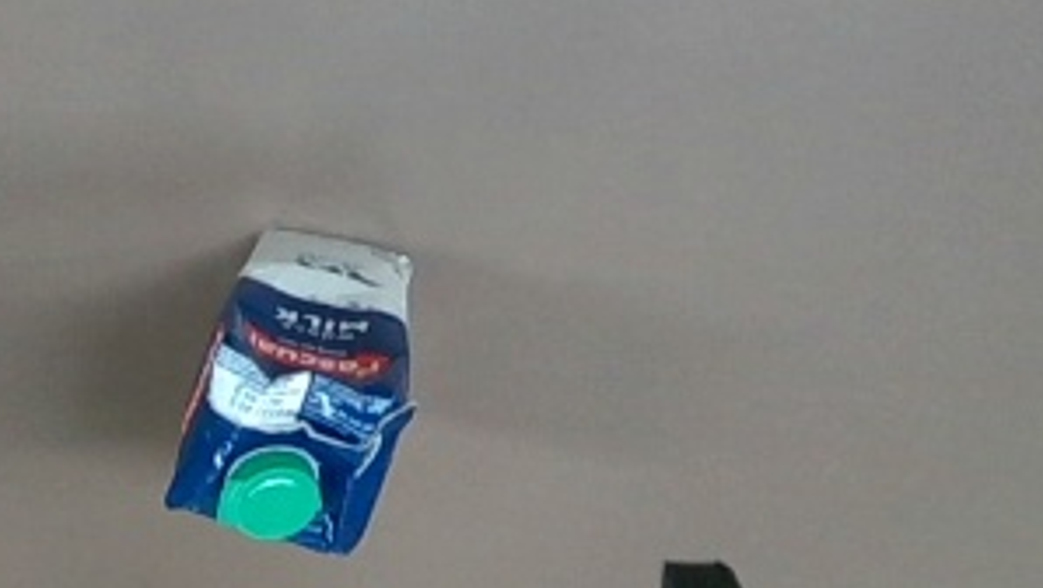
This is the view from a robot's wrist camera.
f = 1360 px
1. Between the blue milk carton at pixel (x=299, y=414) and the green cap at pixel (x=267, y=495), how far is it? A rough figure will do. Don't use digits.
Twenty-nine millimetres
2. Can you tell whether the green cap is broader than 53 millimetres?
No
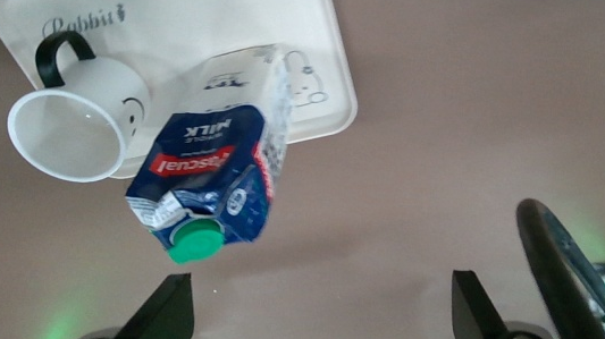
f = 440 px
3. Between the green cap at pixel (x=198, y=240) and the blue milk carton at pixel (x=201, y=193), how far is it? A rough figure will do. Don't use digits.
Twenty-six millimetres
